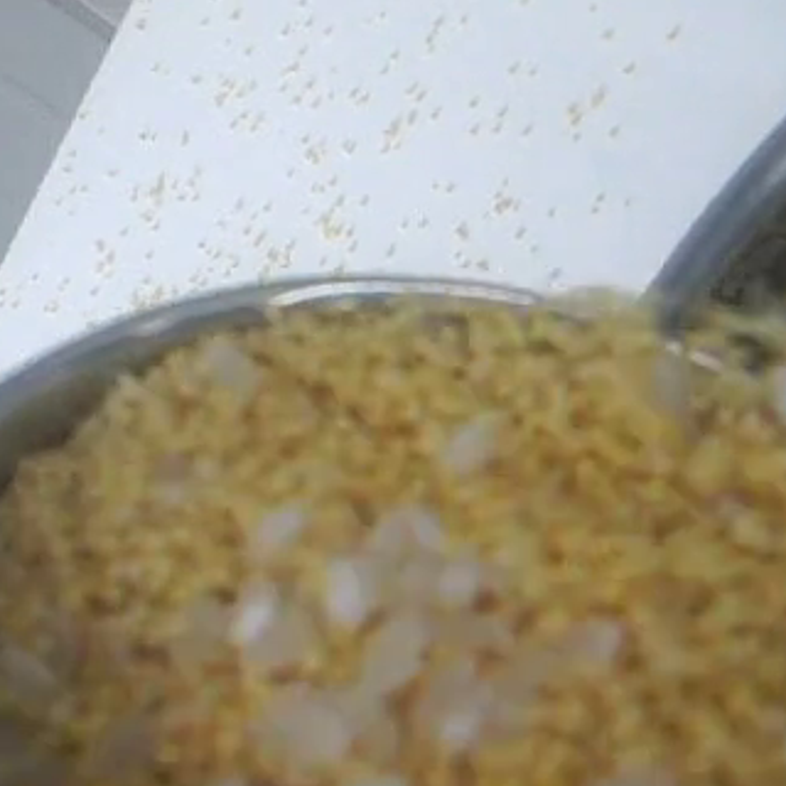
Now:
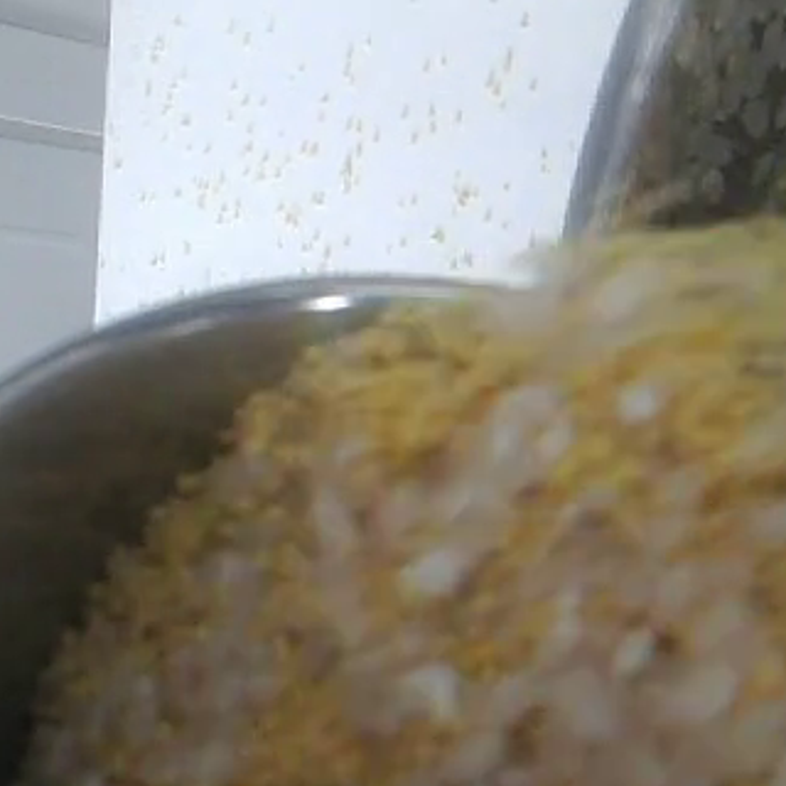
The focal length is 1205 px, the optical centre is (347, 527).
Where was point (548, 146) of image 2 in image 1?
[607, 192]
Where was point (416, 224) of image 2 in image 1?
[443, 211]
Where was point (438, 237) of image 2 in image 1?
[462, 232]
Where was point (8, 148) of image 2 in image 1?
out of view
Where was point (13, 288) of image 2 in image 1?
out of view
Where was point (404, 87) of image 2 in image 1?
[482, 78]
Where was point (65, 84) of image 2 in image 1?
out of view
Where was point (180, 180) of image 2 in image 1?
[205, 69]
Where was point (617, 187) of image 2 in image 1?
[734, 249]
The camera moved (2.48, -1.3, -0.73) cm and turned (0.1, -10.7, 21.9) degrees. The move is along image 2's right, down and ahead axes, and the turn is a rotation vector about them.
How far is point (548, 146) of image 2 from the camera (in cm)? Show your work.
Same point in image 1: (607, 192)
Lens distortion: small
Without the rotation = (607, 192) rotated by (-0.1, 10.7, -21.9) degrees = (694, 58)
Shift in x = 694 − 548 = 146 px
Pixels from centre = 694 − 347 = 347 px
Depth = (focal length × move right − pixels from centre × move ahead) / shift = (1205 × 2.48 − 347 × (-0.73)) / 146 = (2988.4 − (-253.31)) / 146 = 3241.71 / 146 = 22.2 cm
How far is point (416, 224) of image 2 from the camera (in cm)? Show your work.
Same point in image 1: (443, 211)
Lens distortion: small
Without the rotation = (443, 211) rotated by (-0.1, 10.7, -21.9) degrees = (540, 150)
Shift in x = 540 − 416 = 124 px
Pixels from centre = 540 − 347 = 193 px
Depth = (focal length × move right − pixels from centre × move ahead) / shift = (1205 × 2.48 − 193 × (-0.73)) / 124 = (2988.4 − (-140.89)) / 124 = 3129.29 / 124 = 25.2 cm
